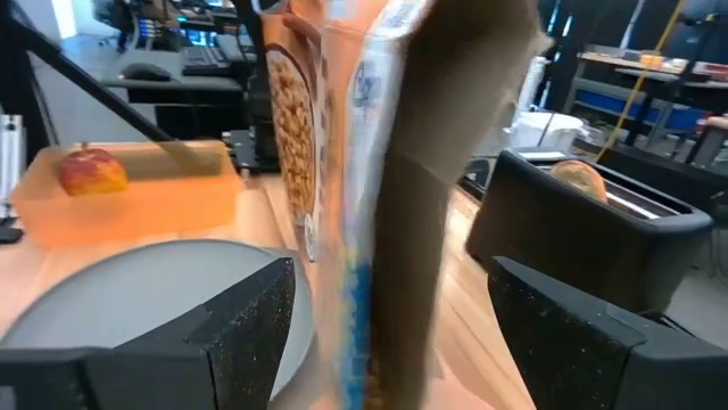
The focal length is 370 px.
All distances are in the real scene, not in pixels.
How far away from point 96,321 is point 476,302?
0.401 metres

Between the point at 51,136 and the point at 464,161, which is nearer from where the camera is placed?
the point at 464,161

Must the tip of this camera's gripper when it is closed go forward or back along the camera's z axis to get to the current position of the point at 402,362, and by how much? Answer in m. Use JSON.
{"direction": "forward", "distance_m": 0.021}

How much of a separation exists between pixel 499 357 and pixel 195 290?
32.7 centimetres

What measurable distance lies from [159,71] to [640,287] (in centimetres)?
112.2

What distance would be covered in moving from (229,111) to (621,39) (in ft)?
14.007

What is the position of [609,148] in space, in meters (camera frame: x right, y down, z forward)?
(1.484, -0.353, 2.204)

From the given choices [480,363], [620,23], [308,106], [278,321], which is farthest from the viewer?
[620,23]

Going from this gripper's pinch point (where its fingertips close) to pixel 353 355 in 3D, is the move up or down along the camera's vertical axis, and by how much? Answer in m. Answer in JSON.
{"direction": "down", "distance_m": 0.034}

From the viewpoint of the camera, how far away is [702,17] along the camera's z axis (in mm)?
2309

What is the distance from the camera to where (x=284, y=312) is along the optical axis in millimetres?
95

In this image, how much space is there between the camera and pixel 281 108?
32.3cm

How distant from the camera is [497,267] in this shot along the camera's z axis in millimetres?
102

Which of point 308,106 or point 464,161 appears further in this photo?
point 308,106

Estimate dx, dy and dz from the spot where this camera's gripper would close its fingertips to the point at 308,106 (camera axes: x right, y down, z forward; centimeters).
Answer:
(-4.9, -9.1, 15.5)

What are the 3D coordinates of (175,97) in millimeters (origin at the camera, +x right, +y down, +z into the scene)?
(-505, -298, 999)

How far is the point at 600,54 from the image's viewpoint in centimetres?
377.9

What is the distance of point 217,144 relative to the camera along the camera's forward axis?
63.5cm

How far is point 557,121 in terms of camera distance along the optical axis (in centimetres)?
262.3

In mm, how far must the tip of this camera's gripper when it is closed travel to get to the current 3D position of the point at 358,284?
16

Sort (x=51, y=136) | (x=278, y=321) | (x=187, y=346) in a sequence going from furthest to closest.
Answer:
(x=51, y=136)
(x=278, y=321)
(x=187, y=346)

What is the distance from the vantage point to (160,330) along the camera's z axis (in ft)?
0.208

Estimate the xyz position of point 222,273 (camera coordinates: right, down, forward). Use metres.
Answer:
(-0.160, 0.076, 0.424)

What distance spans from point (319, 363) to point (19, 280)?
33.3 cm

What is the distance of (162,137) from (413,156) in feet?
2.050

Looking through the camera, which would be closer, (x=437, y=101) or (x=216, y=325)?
(x=216, y=325)

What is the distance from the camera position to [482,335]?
403mm
